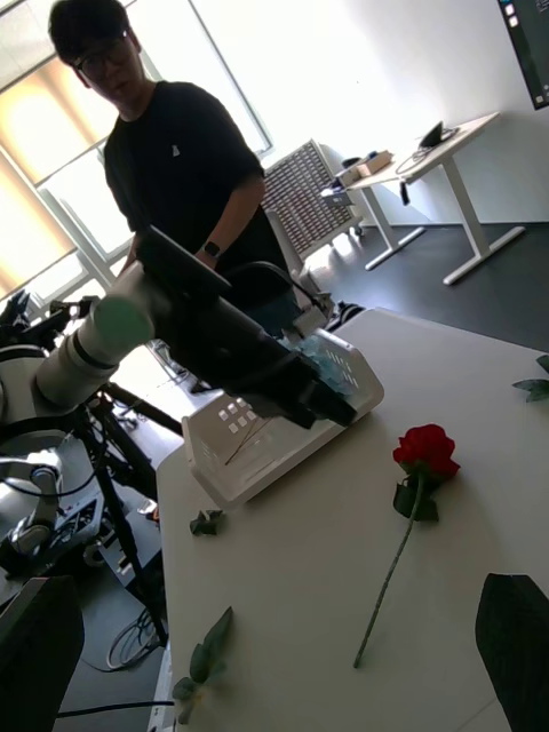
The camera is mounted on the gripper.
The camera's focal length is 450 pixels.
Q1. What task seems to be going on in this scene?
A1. A robot arm appears to be handling artificial flowers and leaves around a basket on a table.

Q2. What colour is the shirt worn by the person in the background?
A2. The shirt is black.

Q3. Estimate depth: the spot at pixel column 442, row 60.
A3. 248 cm.

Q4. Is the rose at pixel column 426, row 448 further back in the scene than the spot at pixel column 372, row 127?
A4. No.

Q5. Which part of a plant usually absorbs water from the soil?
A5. The roots

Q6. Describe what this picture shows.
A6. A robot arm reaches over a white basket on a pale table with a red flower and loose green leaves, while a person wearing glasses stands behind it in a bright room.

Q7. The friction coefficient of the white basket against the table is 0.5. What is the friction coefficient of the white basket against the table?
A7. The friction coefficient is 0.5.

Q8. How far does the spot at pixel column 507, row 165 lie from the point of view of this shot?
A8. 256 cm.

